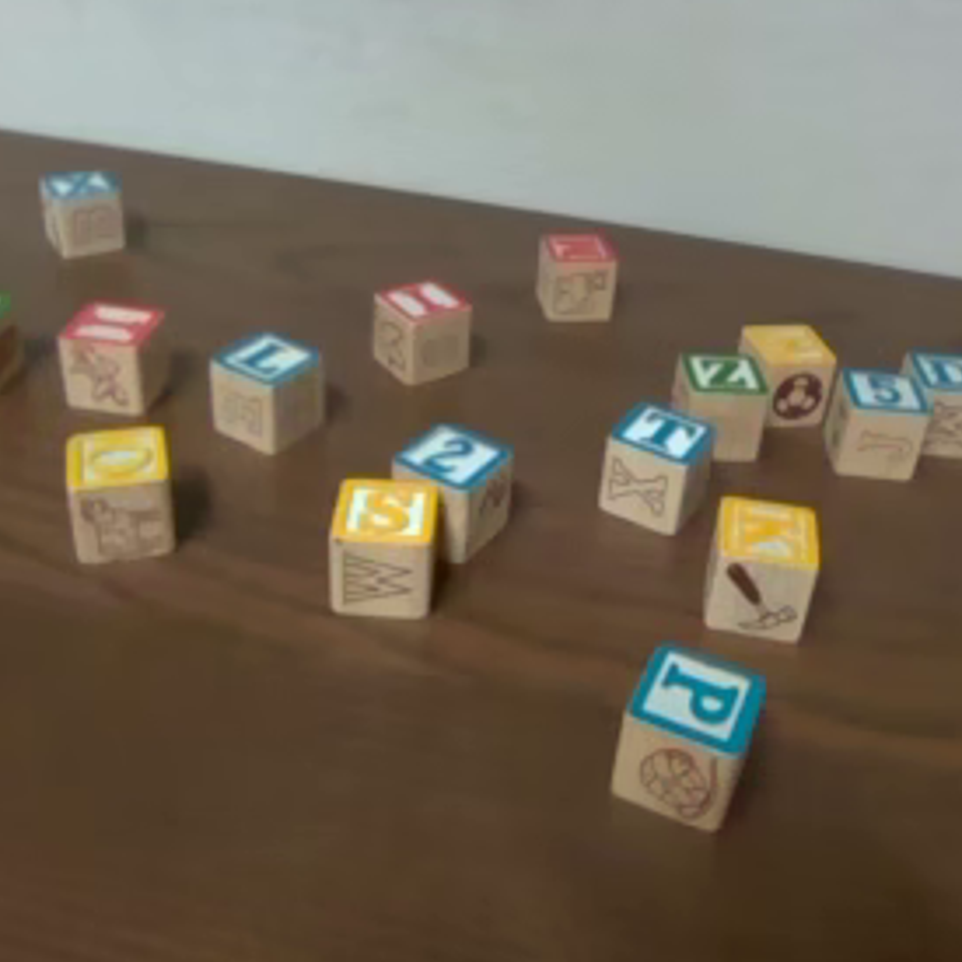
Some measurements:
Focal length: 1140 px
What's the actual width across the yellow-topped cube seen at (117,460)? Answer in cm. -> 2.9 cm
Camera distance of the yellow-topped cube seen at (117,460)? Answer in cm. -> 35.4 cm
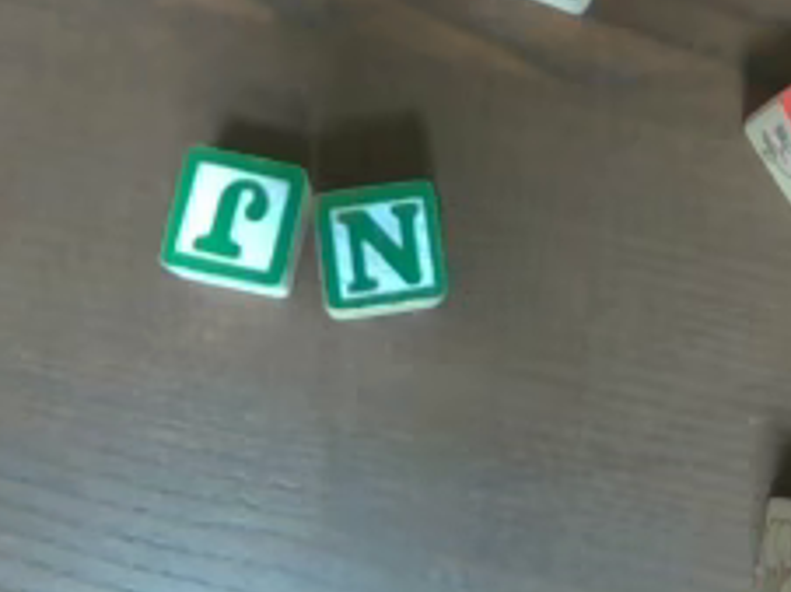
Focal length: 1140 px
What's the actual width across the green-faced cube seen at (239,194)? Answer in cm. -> 3.1 cm
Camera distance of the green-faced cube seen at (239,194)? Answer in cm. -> 27.4 cm
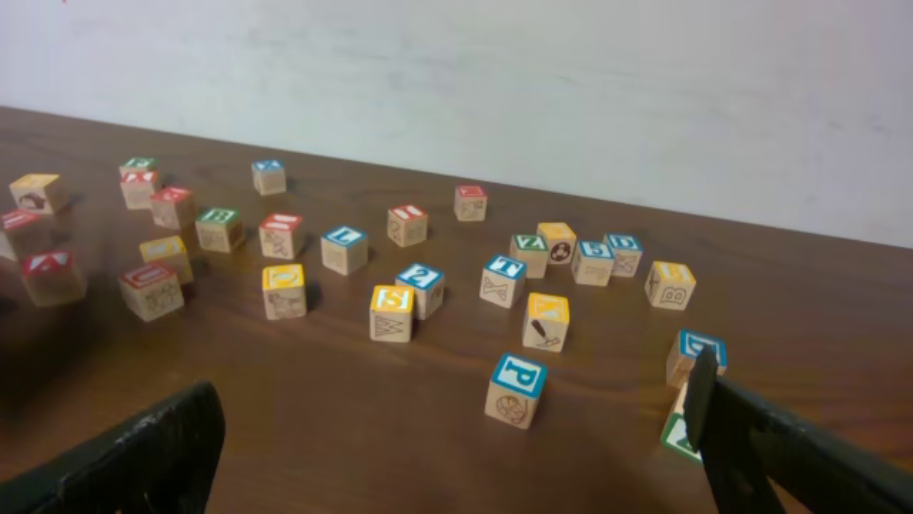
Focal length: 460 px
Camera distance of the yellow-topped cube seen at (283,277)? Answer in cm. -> 35.4 cm
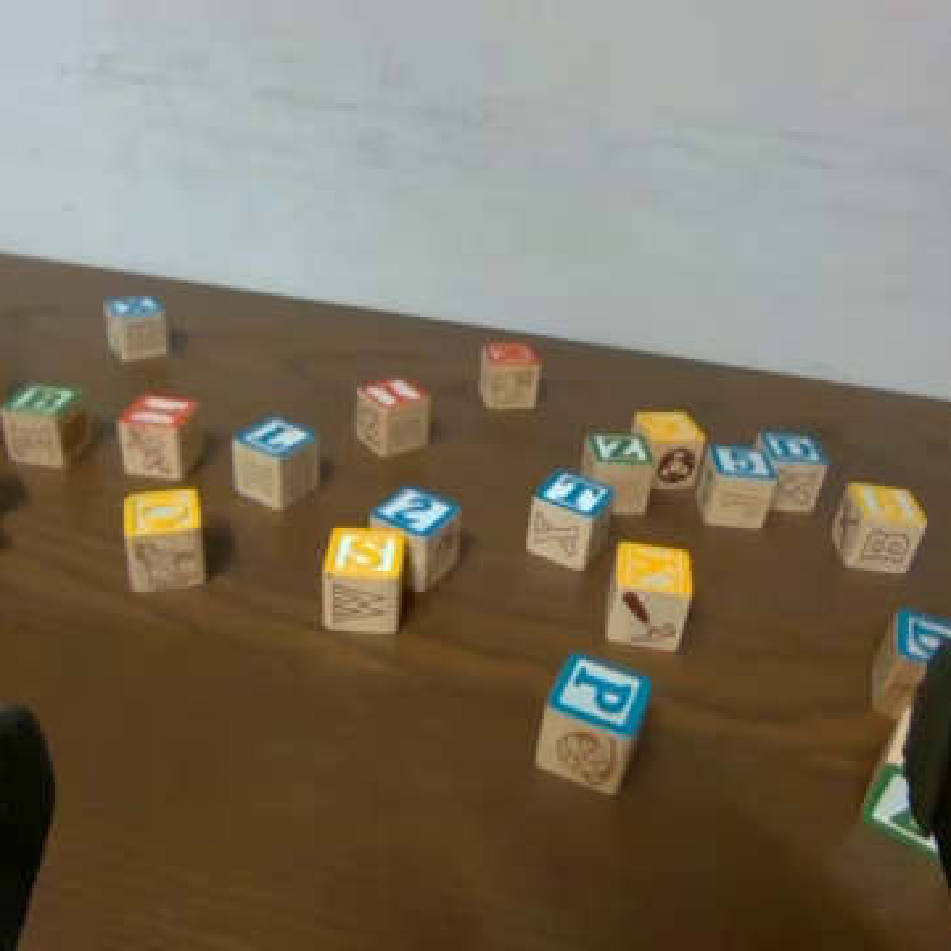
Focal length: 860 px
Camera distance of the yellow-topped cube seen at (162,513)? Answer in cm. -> 35.4 cm
